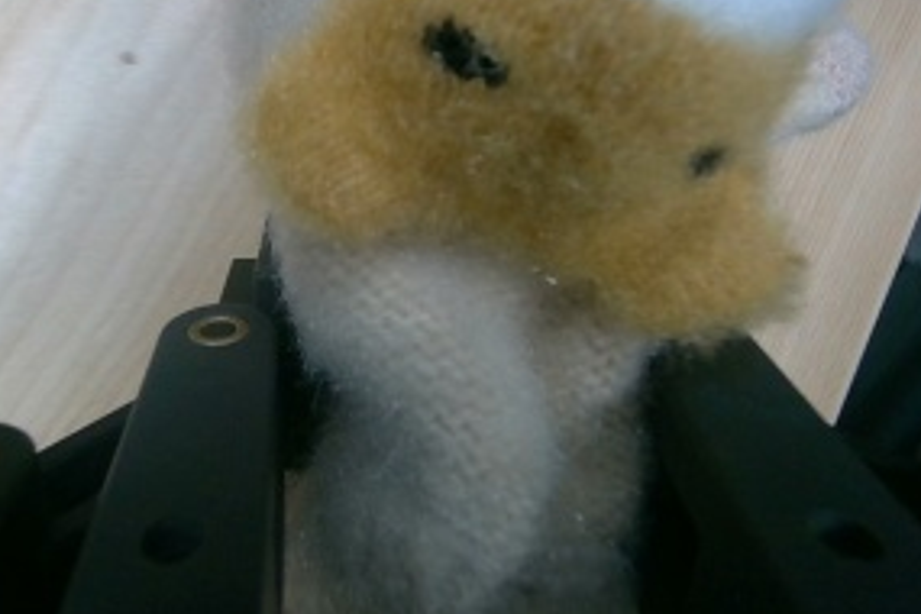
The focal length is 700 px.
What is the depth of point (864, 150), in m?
0.23
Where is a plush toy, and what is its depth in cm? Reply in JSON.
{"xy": [538, 43], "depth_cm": 5.8}
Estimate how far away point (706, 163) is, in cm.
6.3
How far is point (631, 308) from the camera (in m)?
0.07
